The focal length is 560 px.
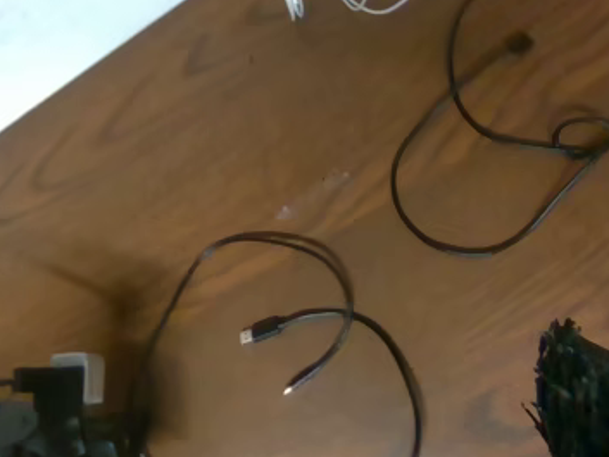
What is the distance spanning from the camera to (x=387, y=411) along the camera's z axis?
50.1cm

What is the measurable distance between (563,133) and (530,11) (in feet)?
0.425

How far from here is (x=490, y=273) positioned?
1.658 ft

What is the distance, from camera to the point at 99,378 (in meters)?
0.484

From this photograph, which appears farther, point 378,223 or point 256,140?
point 256,140

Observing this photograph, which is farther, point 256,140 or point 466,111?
point 256,140

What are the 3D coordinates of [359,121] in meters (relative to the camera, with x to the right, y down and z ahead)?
(0.054, -0.108, 0.571)

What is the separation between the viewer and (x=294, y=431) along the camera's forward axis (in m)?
0.517

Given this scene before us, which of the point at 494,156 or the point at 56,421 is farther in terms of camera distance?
the point at 494,156

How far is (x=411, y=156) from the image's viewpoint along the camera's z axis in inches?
21.56

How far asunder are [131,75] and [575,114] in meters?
0.481

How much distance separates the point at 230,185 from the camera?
1.941ft

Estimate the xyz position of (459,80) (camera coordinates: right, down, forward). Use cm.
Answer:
(14.8, -14.4, 55.3)

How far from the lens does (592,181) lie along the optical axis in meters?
0.501

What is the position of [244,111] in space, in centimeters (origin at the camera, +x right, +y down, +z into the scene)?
(-6.7, -12.9, 60.9)

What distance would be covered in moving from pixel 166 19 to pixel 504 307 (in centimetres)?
49.9

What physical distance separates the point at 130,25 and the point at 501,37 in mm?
415

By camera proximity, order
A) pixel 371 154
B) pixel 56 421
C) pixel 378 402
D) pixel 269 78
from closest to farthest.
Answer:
pixel 56 421
pixel 378 402
pixel 371 154
pixel 269 78

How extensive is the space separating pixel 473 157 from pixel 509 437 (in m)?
0.238

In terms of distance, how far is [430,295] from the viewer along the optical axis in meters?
0.514

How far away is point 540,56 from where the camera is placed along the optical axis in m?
0.538

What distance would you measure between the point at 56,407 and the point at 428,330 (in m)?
0.321

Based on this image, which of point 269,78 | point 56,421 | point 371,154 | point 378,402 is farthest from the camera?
point 269,78
